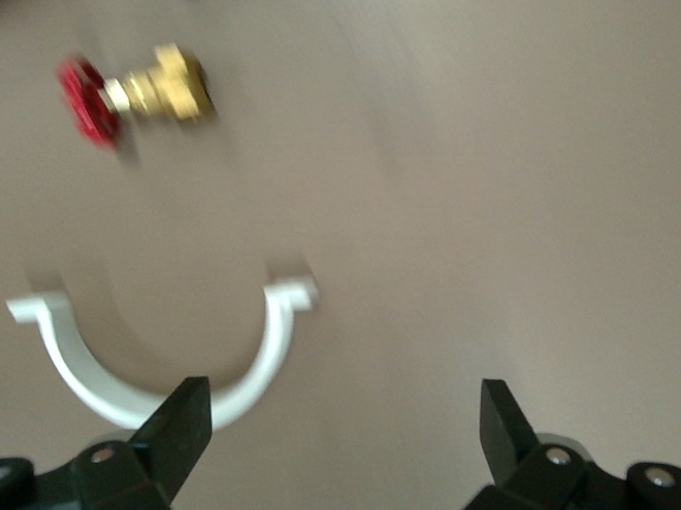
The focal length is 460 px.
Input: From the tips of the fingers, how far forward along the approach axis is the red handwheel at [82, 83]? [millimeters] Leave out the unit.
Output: 107
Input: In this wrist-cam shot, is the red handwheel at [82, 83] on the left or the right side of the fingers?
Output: left
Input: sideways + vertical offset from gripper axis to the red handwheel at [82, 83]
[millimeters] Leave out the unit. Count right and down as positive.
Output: (-156, -138)
